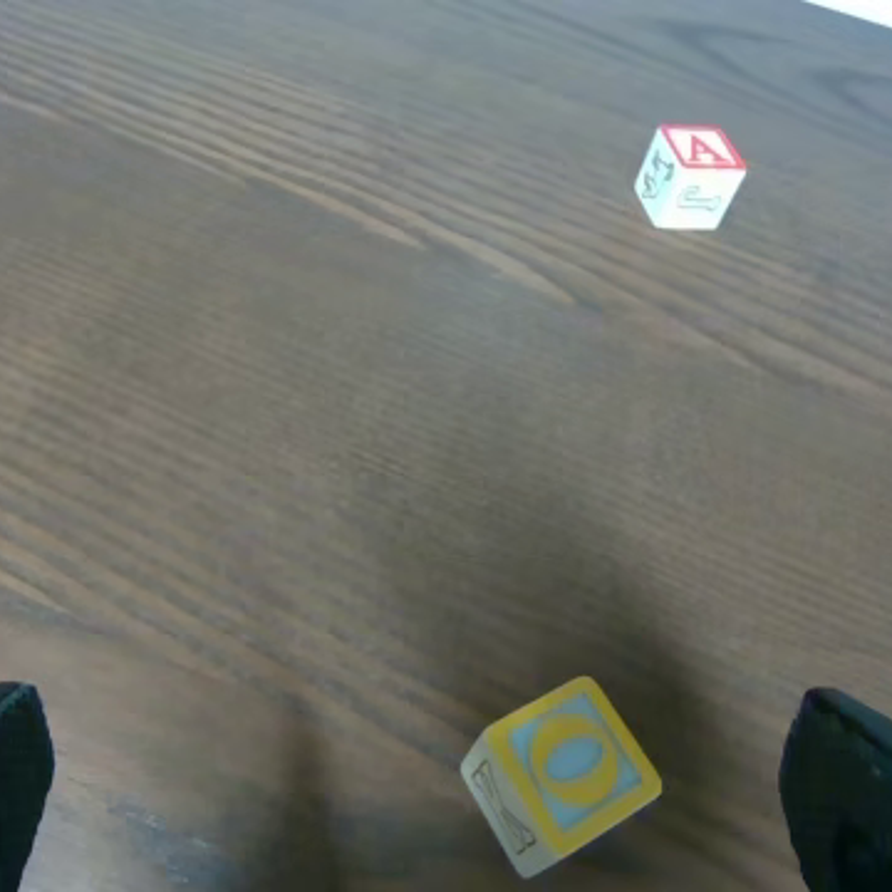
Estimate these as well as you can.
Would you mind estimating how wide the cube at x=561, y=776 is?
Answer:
About 38 mm, judging by the image.
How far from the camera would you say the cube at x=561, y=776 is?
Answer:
The depth is 170 mm.
